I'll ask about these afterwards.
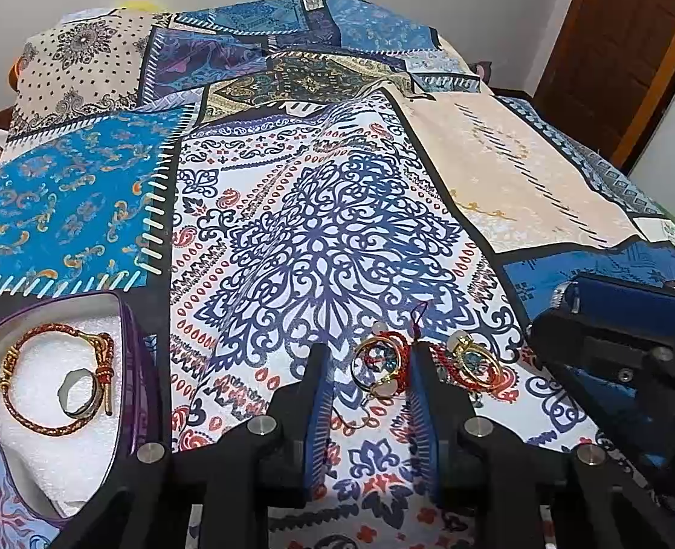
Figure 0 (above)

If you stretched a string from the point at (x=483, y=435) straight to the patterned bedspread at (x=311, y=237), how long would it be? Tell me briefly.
Estimated: 4.3 inches.

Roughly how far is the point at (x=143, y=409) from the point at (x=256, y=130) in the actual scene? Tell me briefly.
approx 8.4 inches

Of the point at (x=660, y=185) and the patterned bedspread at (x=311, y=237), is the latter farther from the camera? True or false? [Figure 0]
false

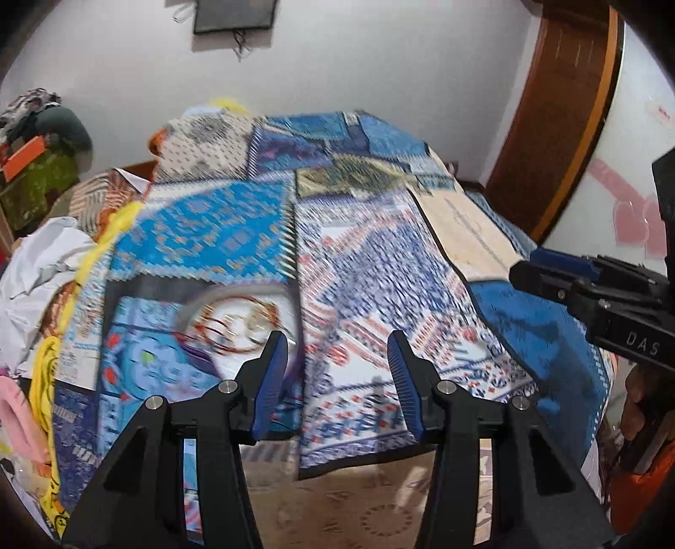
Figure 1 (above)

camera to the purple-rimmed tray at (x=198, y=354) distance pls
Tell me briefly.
About 6.0 inches.

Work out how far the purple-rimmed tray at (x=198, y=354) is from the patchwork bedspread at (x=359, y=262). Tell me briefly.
Close to 6.7 inches.

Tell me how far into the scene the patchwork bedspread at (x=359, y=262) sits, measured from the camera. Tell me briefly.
Estimated at 10.1 inches.

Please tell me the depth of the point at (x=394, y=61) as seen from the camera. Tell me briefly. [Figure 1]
About 44.1 inches.

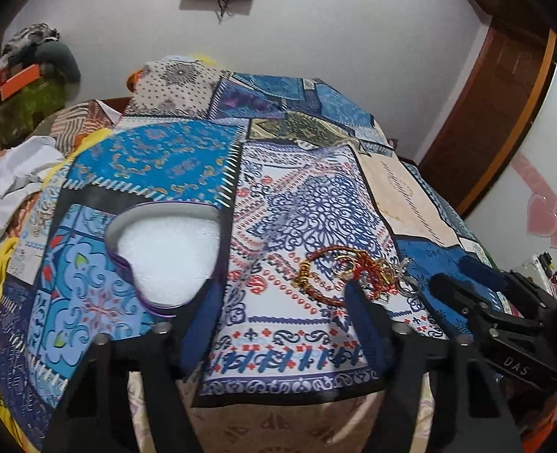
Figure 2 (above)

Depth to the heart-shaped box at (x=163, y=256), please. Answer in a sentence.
I'd say 6.0 inches.

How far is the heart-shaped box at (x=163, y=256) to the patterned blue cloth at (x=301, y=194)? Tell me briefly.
Just about 5.8 inches.

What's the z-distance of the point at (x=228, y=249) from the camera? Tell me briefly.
Approximately 7.8 inches.

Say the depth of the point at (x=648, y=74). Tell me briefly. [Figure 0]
Depth: 39.3 inches.

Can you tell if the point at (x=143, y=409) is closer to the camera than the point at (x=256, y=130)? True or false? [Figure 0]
true

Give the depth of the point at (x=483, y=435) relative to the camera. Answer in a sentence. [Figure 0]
The depth is 2.8 inches.

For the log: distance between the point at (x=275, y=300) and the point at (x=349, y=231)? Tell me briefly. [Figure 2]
Estimated: 3.7 inches.

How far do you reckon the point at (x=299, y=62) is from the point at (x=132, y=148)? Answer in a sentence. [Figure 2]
My estimate is 54.0 inches.

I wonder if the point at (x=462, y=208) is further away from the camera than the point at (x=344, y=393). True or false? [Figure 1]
true

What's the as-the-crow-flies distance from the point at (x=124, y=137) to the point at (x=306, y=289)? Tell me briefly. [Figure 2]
approx 11.5 inches

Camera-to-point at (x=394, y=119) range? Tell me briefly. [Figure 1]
About 56.4 inches.

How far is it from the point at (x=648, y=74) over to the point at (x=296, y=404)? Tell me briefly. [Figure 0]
72.5 inches

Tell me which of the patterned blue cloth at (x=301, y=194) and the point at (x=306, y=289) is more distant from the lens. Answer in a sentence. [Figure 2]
The patterned blue cloth at (x=301, y=194) is the more distant one.

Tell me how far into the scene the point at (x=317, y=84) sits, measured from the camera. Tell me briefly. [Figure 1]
Close to 45.3 inches.

